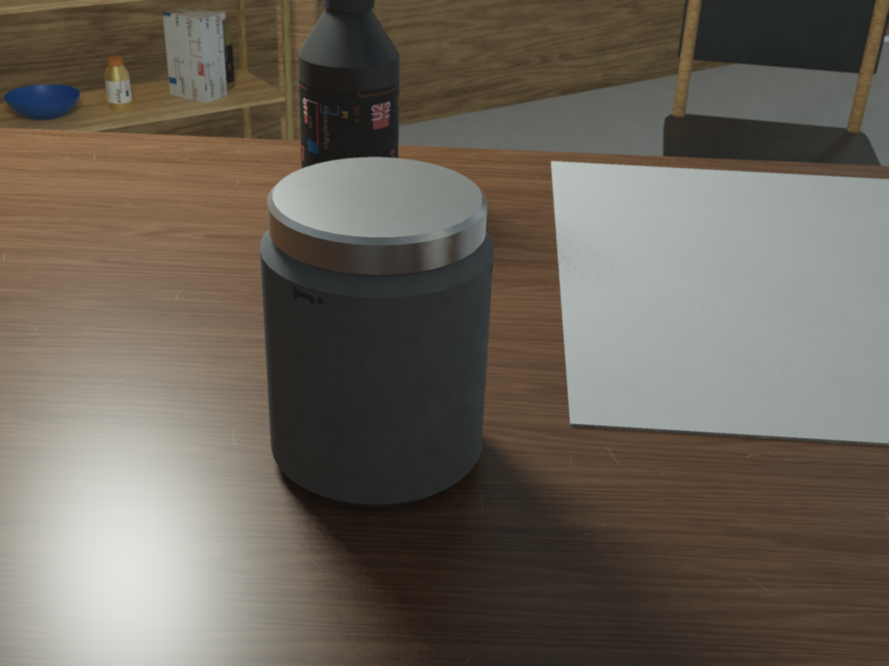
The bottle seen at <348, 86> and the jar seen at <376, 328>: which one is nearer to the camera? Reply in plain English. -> Out of the bottle seen at <348, 86> and the jar seen at <376, 328>, closest to the camera is the jar.
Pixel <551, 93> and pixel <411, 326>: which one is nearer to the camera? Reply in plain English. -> Out of pixel <551, 93> and pixel <411, 326>, closest to the camera is pixel <411, 326>.
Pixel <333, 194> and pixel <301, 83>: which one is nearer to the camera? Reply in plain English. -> Out of pixel <333, 194> and pixel <301, 83>, closest to the camera is pixel <333, 194>.
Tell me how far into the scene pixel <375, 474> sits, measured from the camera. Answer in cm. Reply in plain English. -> The distance from the camera to pixel <375, 474> is 40.2 cm.
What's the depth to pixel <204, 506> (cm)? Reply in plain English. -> By my estimate, pixel <204, 506> is 41.4 cm from the camera.
